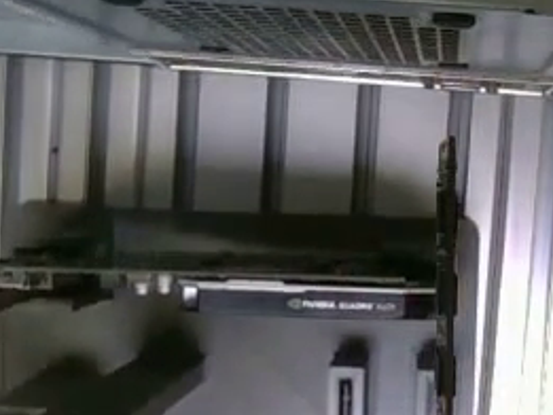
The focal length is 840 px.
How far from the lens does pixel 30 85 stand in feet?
1.252

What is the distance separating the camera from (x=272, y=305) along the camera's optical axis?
28.6cm

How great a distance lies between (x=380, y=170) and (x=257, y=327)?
0.085 meters

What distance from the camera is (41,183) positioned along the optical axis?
0.383 metres

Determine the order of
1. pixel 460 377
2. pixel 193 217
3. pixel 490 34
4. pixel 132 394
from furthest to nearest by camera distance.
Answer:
1. pixel 193 217
2. pixel 460 377
3. pixel 132 394
4. pixel 490 34

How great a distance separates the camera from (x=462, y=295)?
13.35 inches

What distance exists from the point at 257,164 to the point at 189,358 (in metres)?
0.088

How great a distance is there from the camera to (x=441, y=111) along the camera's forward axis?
0.345 m

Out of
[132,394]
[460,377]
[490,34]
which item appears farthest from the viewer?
[460,377]

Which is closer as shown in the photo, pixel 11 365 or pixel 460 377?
pixel 460 377

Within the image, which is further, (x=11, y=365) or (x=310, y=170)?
(x=11, y=365)

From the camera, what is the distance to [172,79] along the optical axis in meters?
0.369

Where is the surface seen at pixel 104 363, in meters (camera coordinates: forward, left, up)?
(0.375, 0.073, -0.068)

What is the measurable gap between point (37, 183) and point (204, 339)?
0.101 metres

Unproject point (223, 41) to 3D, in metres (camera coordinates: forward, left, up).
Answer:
(0.272, 0.016, 0.053)

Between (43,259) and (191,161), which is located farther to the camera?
(191,161)

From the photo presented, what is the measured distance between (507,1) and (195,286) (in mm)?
153

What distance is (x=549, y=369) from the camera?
341 mm

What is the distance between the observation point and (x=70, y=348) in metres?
0.378

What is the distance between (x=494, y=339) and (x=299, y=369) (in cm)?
8.4

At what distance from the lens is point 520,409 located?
0.345 m

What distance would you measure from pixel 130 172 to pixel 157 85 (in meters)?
0.039

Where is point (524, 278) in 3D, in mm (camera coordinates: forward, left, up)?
(341, -104, -30)
